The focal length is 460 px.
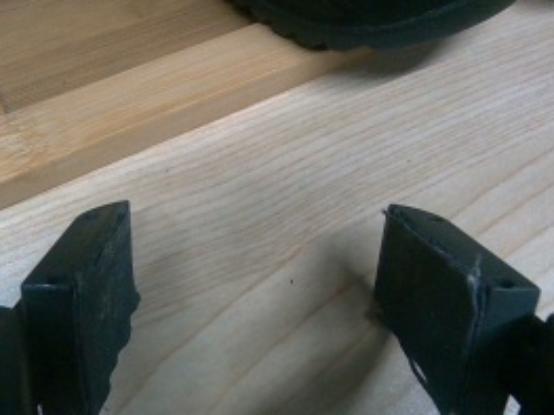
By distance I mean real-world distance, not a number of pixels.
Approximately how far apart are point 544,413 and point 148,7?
0.145m

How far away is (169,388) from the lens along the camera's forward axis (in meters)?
0.093

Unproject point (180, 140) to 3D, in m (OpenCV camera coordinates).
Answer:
(-0.027, -0.019, 0.126)

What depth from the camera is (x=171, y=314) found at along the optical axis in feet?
0.331

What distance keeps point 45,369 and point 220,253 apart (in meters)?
0.054

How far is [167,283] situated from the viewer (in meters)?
0.105

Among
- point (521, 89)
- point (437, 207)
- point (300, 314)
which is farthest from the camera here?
point (521, 89)

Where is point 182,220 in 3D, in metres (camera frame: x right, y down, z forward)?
(-0.024, 0.003, 0.114)

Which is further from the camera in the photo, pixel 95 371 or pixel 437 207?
pixel 437 207

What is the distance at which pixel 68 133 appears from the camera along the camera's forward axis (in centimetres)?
11.1

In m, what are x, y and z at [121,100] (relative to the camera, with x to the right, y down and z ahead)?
(-0.042, -0.029, 0.118)

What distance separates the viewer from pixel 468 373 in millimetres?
72

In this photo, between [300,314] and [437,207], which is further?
[437,207]

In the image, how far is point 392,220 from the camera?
8.9 cm

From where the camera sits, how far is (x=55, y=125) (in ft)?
0.366

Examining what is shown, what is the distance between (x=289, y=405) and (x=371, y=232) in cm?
4.7

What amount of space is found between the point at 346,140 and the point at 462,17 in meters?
0.040

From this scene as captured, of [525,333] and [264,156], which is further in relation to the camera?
[264,156]

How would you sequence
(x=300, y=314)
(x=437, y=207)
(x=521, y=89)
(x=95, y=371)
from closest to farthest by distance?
(x=95, y=371) → (x=300, y=314) → (x=437, y=207) → (x=521, y=89)

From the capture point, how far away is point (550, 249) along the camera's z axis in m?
0.124

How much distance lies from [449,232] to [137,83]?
0.284 ft

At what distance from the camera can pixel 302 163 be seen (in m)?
0.128

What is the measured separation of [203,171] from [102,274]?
0.186ft
